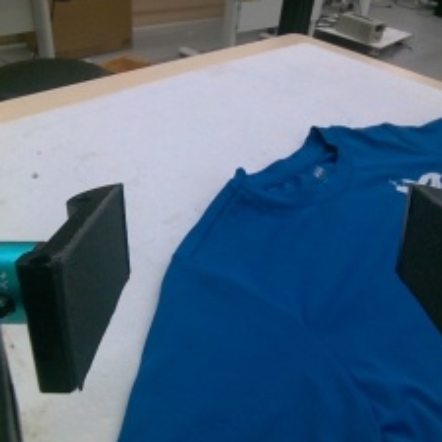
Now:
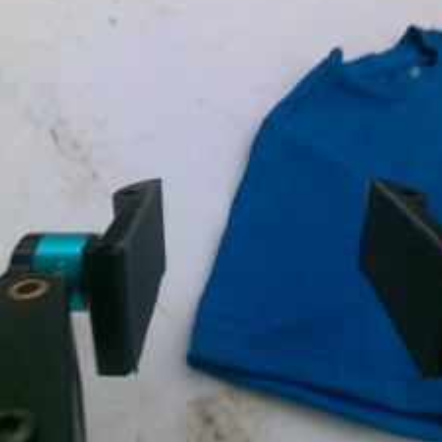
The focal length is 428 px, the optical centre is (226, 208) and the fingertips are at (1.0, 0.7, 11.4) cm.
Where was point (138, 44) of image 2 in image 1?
[58, 195]
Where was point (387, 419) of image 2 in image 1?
out of view
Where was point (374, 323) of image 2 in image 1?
out of view
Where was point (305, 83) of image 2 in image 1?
[213, 207]
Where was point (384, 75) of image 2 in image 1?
[290, 180]
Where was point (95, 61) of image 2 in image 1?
[16, 222]
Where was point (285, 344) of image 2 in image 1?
out of view
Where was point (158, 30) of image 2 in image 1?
[77, 176]
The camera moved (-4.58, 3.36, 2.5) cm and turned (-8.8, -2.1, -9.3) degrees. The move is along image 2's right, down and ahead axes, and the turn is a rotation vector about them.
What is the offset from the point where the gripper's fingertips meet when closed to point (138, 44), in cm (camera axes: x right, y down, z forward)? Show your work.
Same point in image 1: (58, 195)
Lens distortion: small
With the camera's turn undone = (58, 195) rotated by (8.8, 2.1, 9.3) degrees = (82, 103)
Parallax in y = 103 - 44 = 59 px
Pixels from centre = 103 - 208 = -105 px
Depth = (focal length * move down - pixels from centre * move ahead) / parallax = (428 * 3.36 - (-105) * 2.5) / 59 = (1438.08 - (-262.5)) / 59 = 1700.58 / 59 = 28.8 cm
Right of the camera = (x - centre x) * depth / focal length = (138 - 226) * 28.8 / 428 = -5.9 cm
Down from the camera = (y - centre y) * depth / focal length = (44 - 208) * 28.8 / 428 = -11.0 cm
From the fingertips = (right, down, depth) - fingertips = (-5.9, -11.0, 28.8) - (1.0, 0.7, 11.4) = (-6.9, -11.7, 17.4) cm
Would the fingertips close on that exact spot? no
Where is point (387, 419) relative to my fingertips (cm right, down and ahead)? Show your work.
Same point in image 1: out of view, so can't triangulate
Depth by eye: about 15.1 cm
Right of the camera = (x - centre x) * depth / focal length = (387 - 226) * 15.1 / 428 = 5.7 cm
Down from the camera = (y - centre y) * depth / focal length = (419 - 208) * 15.1 / 428 = 7.4 cm
From the fingertips = (right, down, depth) - fingertips = (5.7, 7.4, 15.1) - (1.0, 0.7, 11.4) = (4.7, 6.7, 3.7) cm
Would the fingertips close on that exact spot? no
